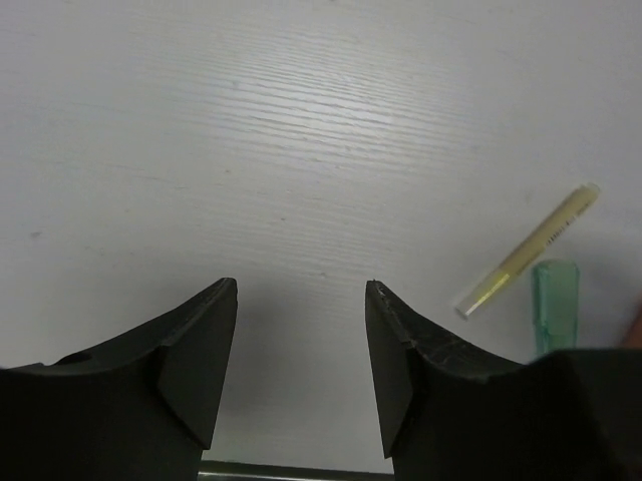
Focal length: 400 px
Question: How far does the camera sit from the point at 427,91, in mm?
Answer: About 238 millimetres.

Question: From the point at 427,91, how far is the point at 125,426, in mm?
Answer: Straight line: 235 millimetres.

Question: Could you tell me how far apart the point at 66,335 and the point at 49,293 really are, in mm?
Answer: roughly 27 millimetres

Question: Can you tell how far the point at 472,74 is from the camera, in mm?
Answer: It's 239 millimetres away.

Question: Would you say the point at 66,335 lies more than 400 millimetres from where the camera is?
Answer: no

